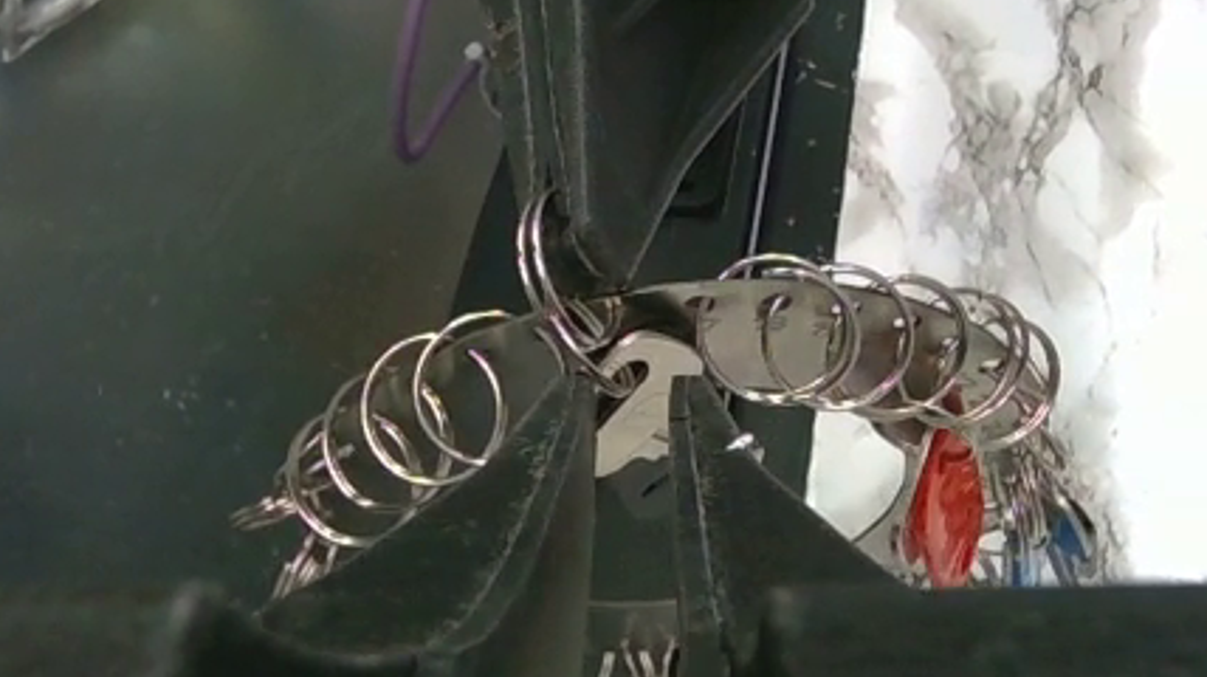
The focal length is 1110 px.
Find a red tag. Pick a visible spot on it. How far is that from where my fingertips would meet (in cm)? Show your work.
Where the fingertips would meet: pixel (630, 401), depth ≈ 14.9 cm
Red tag: pixel (946, 514), depth ≈ 19.4 cm
Forward = object depth - fingertip depth = 19.4 - 14.9 = 4.5 cm
Right of the fingertips ≈ 5.3 cm
Down from the fingertips ≈ 2.6 cm
Total distance = √(forward² + right² + down²) = √(4.5² + 5.3² + 2.6²) = 7.4 cm
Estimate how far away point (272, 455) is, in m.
0.46
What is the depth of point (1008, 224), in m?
0.44
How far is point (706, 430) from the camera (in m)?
0.12
